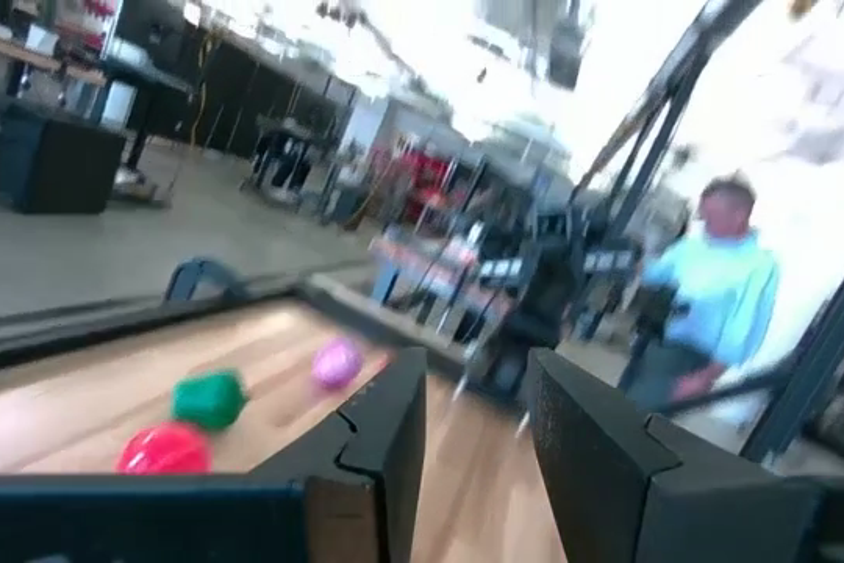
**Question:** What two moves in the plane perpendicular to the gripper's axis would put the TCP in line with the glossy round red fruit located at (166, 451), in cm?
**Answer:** left 19 centimetres, down 16 centimetres

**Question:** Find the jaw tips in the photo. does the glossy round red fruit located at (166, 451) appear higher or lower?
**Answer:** lower

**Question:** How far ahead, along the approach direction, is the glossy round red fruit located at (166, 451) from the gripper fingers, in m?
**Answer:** 0.17 metres

